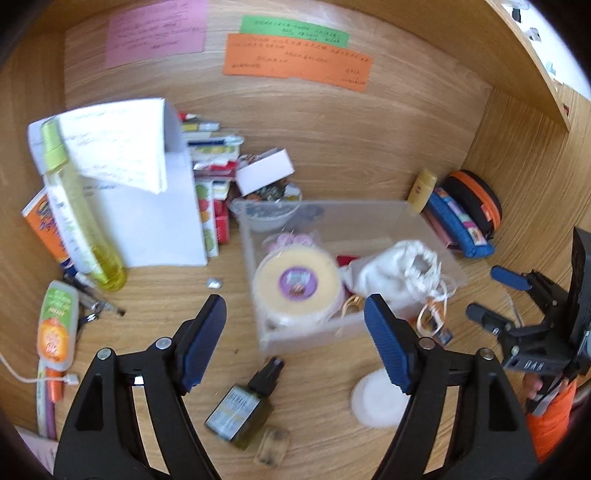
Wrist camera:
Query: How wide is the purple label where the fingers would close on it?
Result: 0.029 metres.
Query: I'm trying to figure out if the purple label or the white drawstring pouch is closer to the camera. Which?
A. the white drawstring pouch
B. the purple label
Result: B
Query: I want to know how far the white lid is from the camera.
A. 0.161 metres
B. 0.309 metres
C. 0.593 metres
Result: A
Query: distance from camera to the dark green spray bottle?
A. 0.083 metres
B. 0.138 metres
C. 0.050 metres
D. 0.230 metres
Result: B
